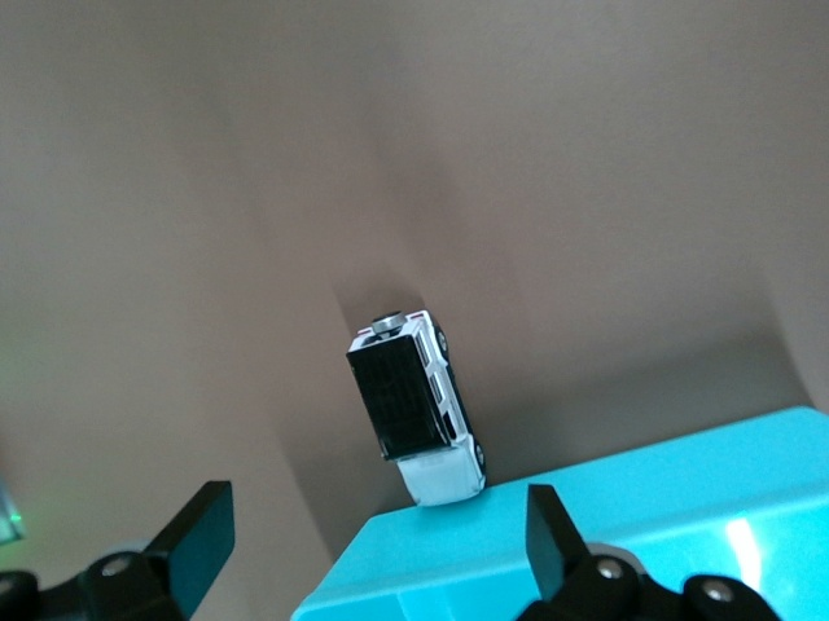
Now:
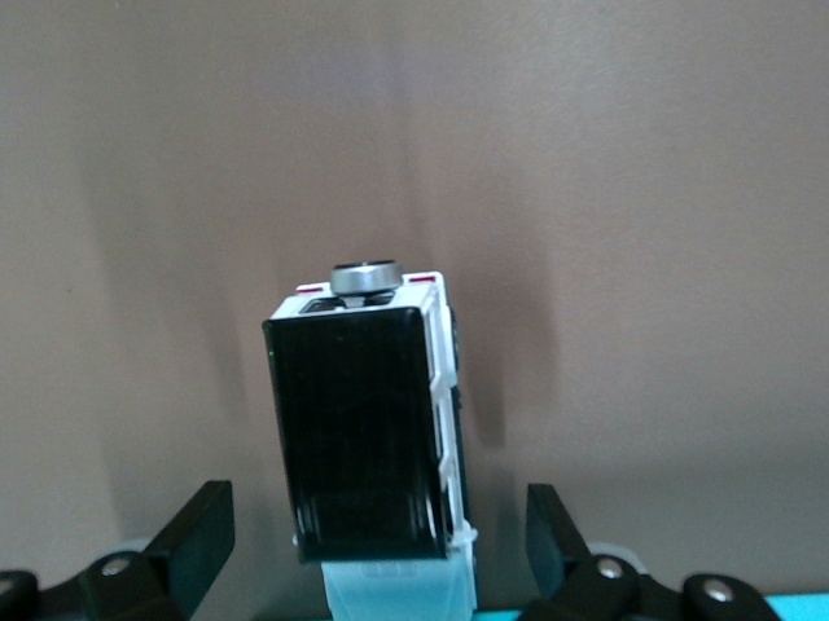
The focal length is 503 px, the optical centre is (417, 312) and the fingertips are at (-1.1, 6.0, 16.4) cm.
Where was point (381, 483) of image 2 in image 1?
[412, 415]
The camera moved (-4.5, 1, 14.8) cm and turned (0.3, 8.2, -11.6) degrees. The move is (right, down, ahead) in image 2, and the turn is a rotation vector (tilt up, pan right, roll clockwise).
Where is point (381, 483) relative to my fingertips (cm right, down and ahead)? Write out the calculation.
Same point in image 1: (412, 415)
Lens distortion: small
Corrected for the turn = (412, 415) rotated by (-0.3, -8.2, 11.6) degrees = (318, 409)
Disparity in y = 409 - 483 = -74 px
Pixels from centre = 409 - 312 = 97 px
Depth = (focal length * move down - pixels from centre * move ahead) / disparity = (503 * 1 - 97 * 14.8) / (-74) = (503 - 1435.6) / (-74) = -932.6 / (-74) = 12.6 cm
Right of the camera = (x - centre x) * depth / focal length = (381 - 417) * 12.6 / 503 = -0.9 cm
Down from the camera = (y - centre y) * depth / focal length = (483 - 312) * 12.6 / 503 = 4.3 cm
Offset = (right, down, depth) - fingertips = (-0.9, 4.3, 12.6) - (-1.1, 6.0, 16.4) = (0.2, -1.7, -3.8) cm
Between the fingers? no
